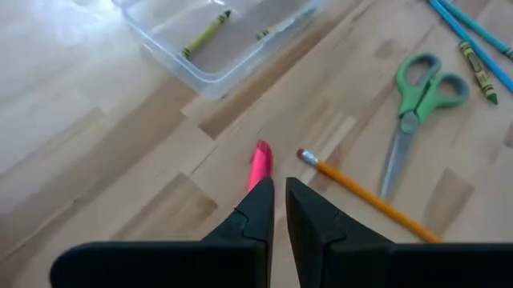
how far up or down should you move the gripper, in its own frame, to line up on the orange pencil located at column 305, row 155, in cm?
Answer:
3.2 cm down.
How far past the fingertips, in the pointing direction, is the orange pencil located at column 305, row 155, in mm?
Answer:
119 mm.
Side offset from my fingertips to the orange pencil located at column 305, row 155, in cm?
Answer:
3.2 cm right.
